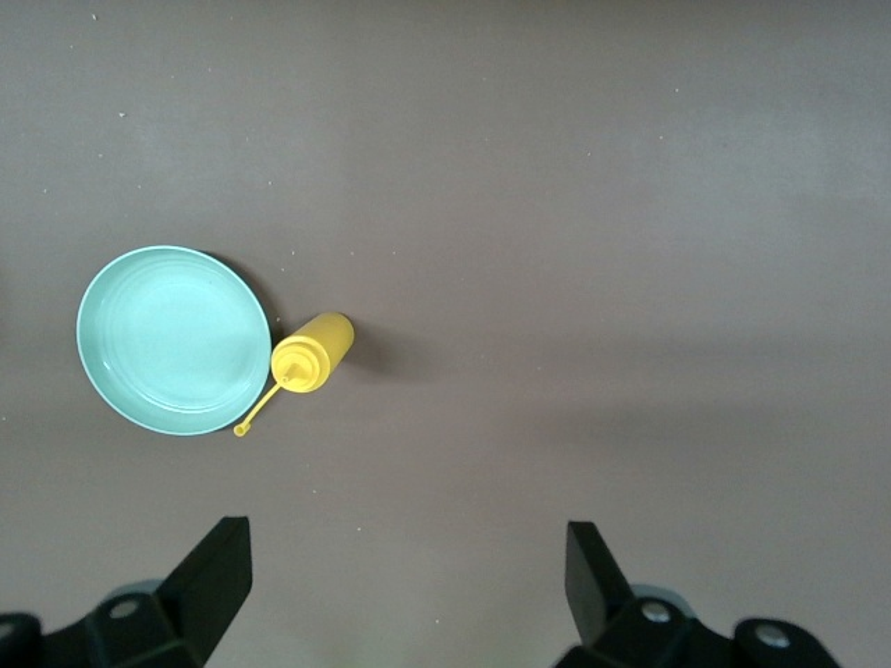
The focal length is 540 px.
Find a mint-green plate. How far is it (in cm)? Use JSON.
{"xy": [174, 347], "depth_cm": 56.7}
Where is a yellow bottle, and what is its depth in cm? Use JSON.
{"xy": [311, 354], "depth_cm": 42.5}
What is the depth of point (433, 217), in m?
0.544
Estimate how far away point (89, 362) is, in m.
0.553
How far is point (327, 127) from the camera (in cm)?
52.8
